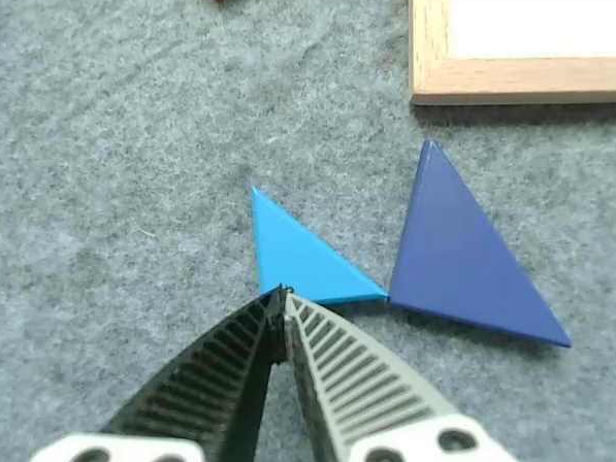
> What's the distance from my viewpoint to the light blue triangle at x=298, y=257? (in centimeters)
12.7cm
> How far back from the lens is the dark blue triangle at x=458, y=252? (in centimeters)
12.2cm
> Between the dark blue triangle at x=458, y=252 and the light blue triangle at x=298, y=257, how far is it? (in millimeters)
42mm
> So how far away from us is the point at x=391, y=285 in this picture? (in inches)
4.9in
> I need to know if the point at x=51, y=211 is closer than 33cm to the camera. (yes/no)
yes
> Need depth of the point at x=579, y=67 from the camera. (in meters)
0.124m
